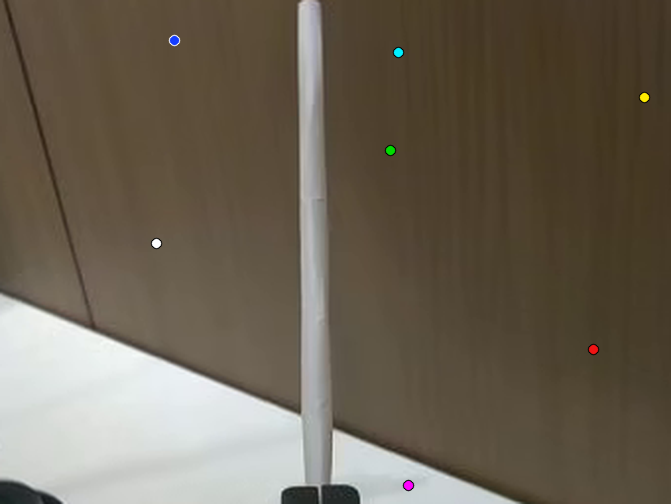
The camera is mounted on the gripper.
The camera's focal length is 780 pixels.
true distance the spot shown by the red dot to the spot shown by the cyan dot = 0.172 metres.
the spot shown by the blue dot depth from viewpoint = 0.500 metres.
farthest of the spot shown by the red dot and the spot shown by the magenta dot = The spot shown by the magenta dot.
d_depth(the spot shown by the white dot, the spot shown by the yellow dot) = 0.287 metres.
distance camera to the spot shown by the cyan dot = 0.391 metres.
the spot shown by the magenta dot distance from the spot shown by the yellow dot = 0.259 metres.
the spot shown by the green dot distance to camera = 0.416 metres.
